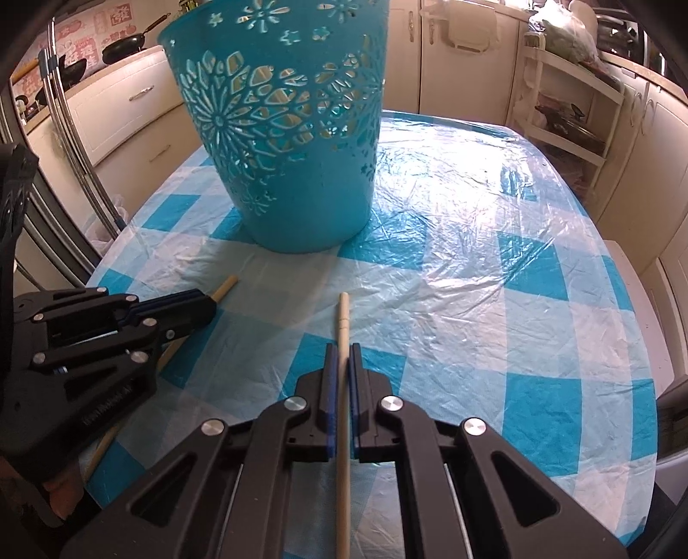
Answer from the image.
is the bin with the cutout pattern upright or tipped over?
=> It's standing upright.
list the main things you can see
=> teal bin with flower cutouts, two thin wooden sticks, black grippers, checked tablecloth, white cabinets, pans, shelf rack
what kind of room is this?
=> a kitchen
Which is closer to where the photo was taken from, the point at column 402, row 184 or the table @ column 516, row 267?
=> the table @ column 516, row 267
